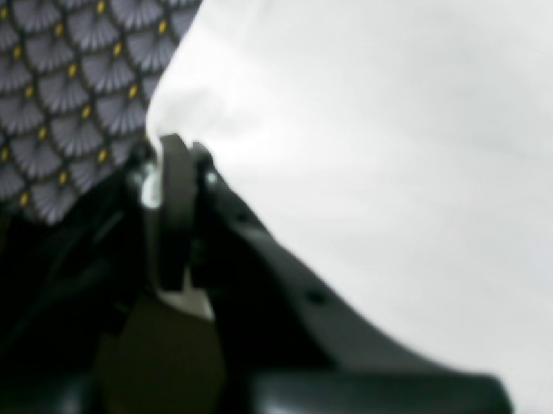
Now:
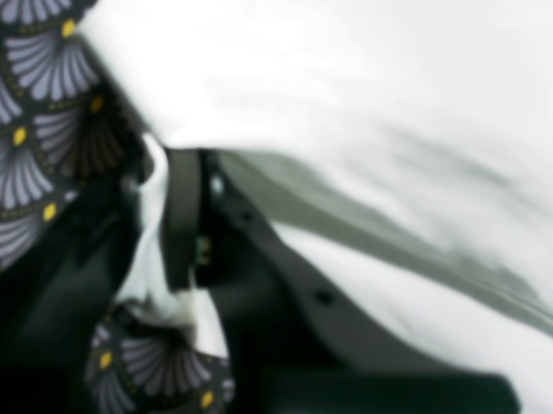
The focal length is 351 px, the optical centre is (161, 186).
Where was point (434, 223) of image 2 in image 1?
out of view
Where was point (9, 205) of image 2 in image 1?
[184, 1]
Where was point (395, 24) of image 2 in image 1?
out of view
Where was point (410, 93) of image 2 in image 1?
out of view
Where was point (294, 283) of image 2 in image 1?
on the gripper
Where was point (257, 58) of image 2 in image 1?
out of view
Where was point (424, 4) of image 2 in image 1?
out of view
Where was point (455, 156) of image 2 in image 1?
out of view
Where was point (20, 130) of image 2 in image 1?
out of view
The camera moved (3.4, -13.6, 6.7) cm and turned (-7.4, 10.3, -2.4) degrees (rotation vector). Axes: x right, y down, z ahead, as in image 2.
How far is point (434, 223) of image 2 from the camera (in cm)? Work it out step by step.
Same point in image 1: out of view, so can't triangulate
Estimated depth ≈ 11.5 cm
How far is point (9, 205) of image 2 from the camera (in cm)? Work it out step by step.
Same point in image 1: (184, 1)
Lens distortion: small
With the camera's turn undone = (184, 1) rotated by (7.4, -10.3, 2.4) degrees = (129, -62)
Disparity in y = -62 - 205 = -267 px
Pixels from centre = -62 - 186 = -248 px
Depth = (focal length × move down - pixels from centre × move ahead) / disparity = (351 × (-13.6) - (-248) × 6.7) / (-267) = (-4773.6 - (-1661.6)) / (-267) = -3112 / (-267) = 11.7 cm
